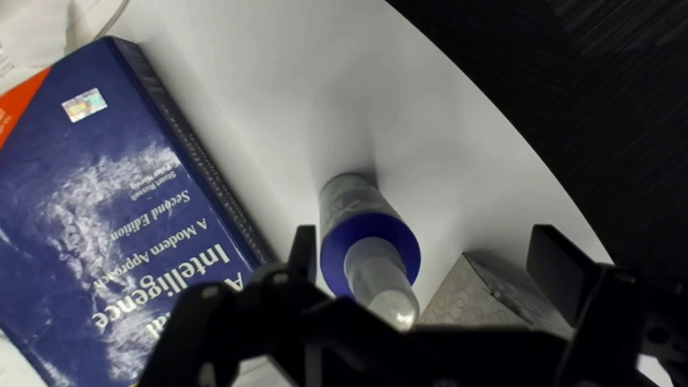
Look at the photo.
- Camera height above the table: 12.7 in
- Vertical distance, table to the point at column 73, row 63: 1.6 in
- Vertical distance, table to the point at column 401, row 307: 7.6 in
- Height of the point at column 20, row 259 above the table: 1.7 in
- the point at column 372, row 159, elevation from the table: 0.0 in
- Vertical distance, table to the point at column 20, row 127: 1.6 in
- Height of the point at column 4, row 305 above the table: 1.7 in
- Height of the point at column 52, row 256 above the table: 1.7 in
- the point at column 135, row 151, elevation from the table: 1.6 in
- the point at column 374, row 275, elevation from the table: 7.0 in
